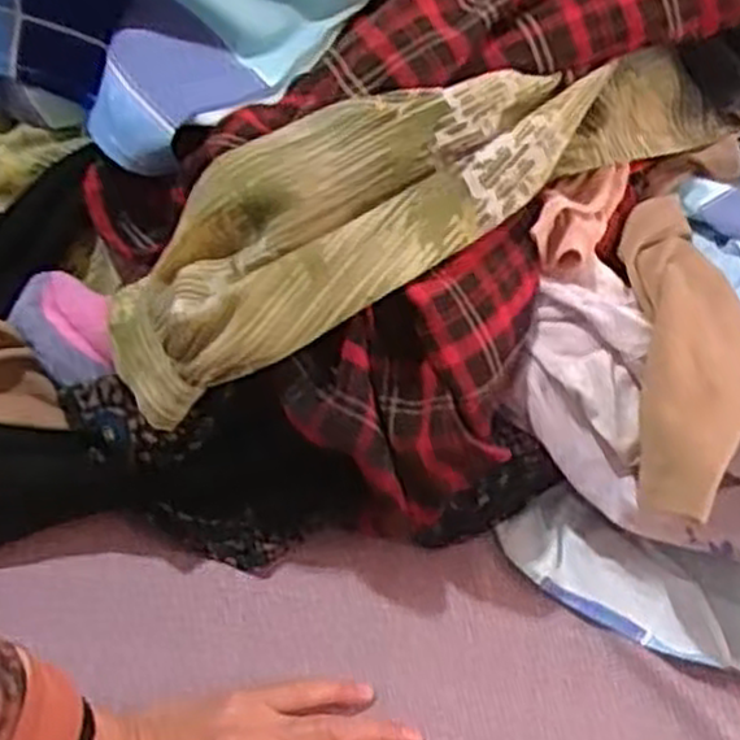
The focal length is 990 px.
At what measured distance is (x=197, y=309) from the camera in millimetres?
503

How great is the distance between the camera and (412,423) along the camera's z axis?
0.525 m

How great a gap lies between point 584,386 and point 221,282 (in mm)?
200

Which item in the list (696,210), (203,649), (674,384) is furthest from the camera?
(696,210)

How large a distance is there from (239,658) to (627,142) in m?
0.382

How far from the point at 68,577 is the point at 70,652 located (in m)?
0.048

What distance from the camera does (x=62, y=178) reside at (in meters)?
0.658

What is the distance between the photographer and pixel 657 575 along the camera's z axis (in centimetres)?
55.1

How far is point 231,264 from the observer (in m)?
0.519

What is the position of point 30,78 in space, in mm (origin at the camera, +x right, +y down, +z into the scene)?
(-235, -201, 699)

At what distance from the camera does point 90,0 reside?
640 millimetres

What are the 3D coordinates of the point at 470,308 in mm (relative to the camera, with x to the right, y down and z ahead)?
(52, -31, 507)

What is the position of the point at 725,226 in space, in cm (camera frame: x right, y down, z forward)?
(21.8, -8.8, 60.3)

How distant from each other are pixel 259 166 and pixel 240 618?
0.818ft

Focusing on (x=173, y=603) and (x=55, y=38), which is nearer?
(x=173, y=603)

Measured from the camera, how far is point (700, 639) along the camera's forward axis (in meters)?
0.525

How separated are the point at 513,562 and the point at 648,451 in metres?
0.112

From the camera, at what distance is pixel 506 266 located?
0.527 m

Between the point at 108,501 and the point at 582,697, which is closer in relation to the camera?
the point at 582,697

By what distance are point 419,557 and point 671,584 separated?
0.142 meters

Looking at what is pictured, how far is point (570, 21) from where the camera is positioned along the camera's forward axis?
0.557m

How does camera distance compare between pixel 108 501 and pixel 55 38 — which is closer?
pixel 108 501

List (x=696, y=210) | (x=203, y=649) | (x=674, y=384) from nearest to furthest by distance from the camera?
(x=674, y=384) < (x=203, y=649) < (x=696, y=210)
